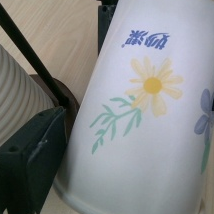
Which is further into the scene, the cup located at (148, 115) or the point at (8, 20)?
point at (8, 20)

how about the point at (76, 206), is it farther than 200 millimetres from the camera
no

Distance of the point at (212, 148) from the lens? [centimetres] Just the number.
14.5

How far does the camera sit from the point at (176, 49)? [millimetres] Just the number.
71

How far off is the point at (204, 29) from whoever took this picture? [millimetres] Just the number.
73

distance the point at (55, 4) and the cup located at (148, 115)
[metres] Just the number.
0.258

